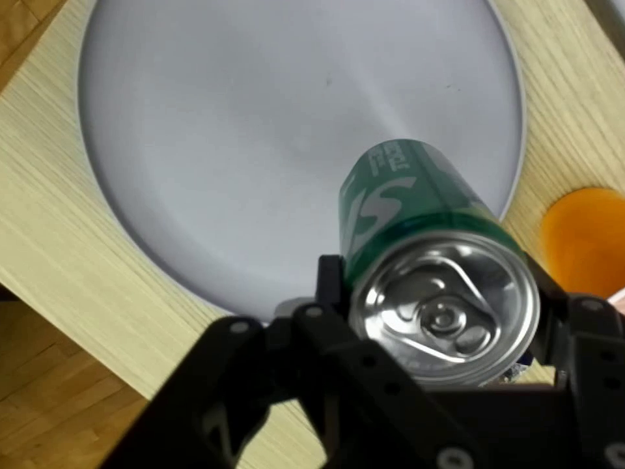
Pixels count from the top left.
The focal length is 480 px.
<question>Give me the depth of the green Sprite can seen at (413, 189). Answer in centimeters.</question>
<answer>15.8 centimeters</answer>
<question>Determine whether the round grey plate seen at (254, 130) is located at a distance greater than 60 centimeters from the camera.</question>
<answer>No</answer>
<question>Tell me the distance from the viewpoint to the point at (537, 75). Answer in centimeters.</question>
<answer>25.6 centimeters</answer>
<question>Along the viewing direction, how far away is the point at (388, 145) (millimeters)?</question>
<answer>203 millimeters</answer>
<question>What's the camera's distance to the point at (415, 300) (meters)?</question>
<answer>0.137 meters</answer>
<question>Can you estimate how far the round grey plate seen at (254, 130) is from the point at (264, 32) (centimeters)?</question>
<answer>5.7 centimeters</answer>
